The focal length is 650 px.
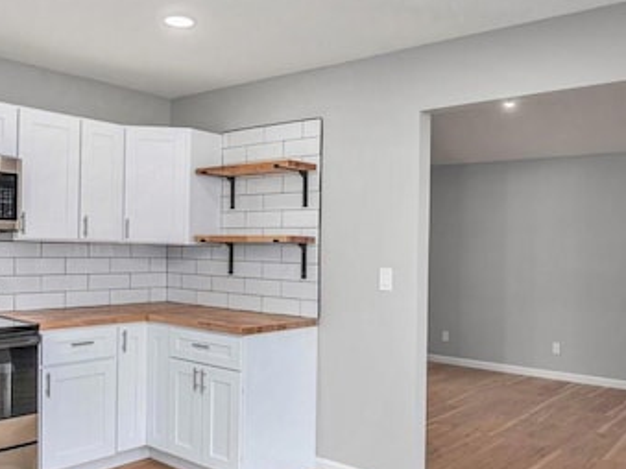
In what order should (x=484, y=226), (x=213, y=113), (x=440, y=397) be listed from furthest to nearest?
(x=484, y=226), (x=440, y=397), (x=213, y=113)

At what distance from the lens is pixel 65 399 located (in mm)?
3599

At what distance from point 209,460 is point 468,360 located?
186 inches

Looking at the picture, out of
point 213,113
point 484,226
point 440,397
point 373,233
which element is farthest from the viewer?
point 484,226

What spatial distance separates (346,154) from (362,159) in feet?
0.42

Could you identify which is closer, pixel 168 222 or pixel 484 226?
pixel 168 222

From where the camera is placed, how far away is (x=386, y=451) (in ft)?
11.9

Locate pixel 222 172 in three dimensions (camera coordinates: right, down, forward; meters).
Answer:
(-0.59, -0.40, 4.22)

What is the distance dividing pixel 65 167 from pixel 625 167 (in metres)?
5.40

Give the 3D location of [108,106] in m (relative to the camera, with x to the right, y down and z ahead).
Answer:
(-1.46, -0.91, 4.65)

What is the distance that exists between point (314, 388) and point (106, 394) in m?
1.25

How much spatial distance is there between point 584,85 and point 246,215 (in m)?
2.28

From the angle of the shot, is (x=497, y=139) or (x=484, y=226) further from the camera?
(x=484, y=226)

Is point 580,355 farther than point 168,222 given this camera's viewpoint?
Yes

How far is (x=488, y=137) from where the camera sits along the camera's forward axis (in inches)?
246

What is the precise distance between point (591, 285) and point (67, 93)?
539 centimetres

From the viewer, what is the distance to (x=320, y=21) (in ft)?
10.7

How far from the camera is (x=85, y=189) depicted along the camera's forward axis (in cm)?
404

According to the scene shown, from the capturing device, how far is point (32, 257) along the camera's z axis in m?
4.11

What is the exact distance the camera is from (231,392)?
3541 mm

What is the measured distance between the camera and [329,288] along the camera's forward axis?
394cm

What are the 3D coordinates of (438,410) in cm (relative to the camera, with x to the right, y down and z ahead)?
(109, 154, 557)

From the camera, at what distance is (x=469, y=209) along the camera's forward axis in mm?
7710
